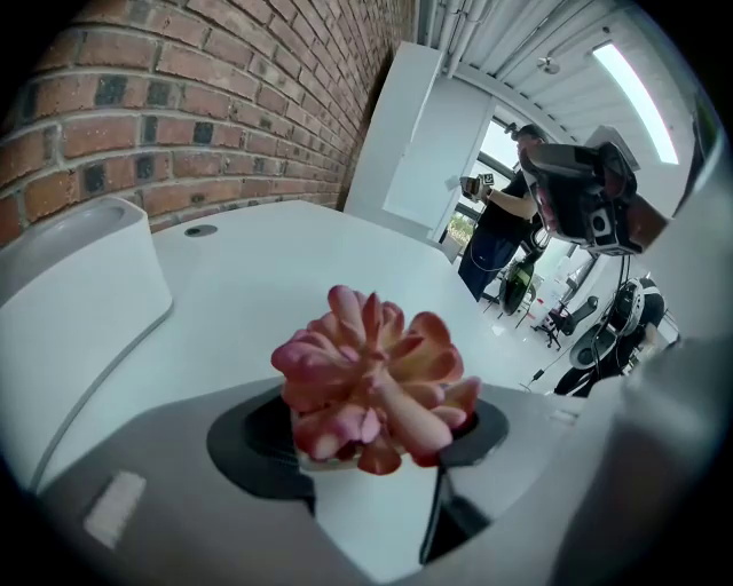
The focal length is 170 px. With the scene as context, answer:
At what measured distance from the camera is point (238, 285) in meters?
0.161

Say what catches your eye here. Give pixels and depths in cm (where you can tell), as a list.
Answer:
- person (504, 223)
- pink succulent flower (372, 385)
- white table (286, 258): 23.7 cm
- pale grey tray (75, 286)
- brick wall (228, 103)
- round grommet (202, 230)

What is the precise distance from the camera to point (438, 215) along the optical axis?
6.929ft

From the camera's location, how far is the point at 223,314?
12.8cm

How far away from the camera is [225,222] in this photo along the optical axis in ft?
0.905

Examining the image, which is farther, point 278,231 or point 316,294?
point 278,231

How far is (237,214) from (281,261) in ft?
0.795

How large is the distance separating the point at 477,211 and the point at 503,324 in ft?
5.791

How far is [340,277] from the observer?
9.33 inches

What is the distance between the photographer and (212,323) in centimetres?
11.6

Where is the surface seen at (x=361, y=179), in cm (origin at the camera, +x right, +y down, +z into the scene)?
(-1.2, -69.2, 97.0)

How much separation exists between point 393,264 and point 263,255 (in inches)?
9.10

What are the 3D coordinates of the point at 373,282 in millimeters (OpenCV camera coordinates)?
(16, -11, 255)

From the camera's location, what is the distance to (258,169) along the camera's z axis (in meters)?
0.361

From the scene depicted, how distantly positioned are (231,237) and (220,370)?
0.236 meters

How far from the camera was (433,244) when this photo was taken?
4.476 feet

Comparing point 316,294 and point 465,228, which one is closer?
point 316,294

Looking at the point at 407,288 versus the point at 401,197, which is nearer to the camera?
the point at 407,288
